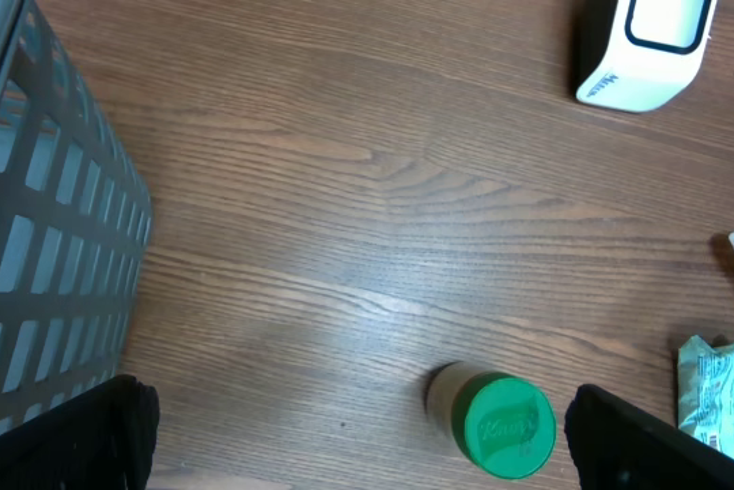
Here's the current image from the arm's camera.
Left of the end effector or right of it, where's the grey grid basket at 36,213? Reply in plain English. Easy: left.
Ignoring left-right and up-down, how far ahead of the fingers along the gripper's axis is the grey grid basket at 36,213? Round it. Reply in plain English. 0.07 m from the fingertips.
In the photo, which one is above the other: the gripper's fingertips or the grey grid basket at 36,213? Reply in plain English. In the photo, the grey grid basket at 36,213 is above the gripper's fingertips.
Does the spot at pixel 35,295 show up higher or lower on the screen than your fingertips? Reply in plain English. In the photo, the spot at pixel 35,295 appears higher than the fingertips.
